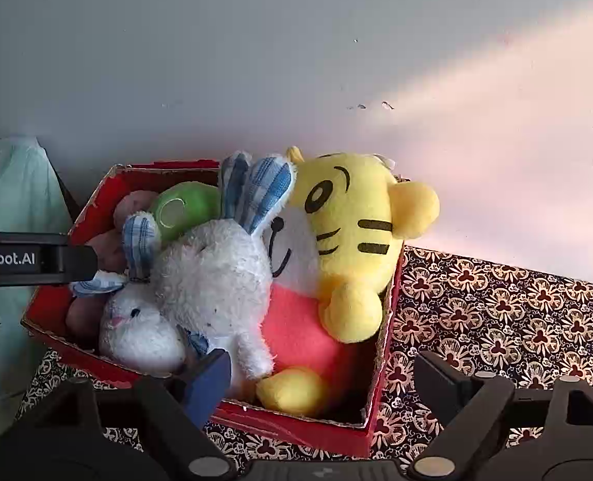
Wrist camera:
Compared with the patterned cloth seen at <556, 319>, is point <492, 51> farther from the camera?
Nope.
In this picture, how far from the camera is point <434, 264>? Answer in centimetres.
It's roughly 38.7 centimetres from the lens.
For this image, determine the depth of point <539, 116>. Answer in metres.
It's about 0.247 metres away.
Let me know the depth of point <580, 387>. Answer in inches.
Depth: 2.7 inches.
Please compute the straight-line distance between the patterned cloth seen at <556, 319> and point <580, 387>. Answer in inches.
Estimated: 12.8 inches.
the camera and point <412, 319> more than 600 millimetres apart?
Nope.
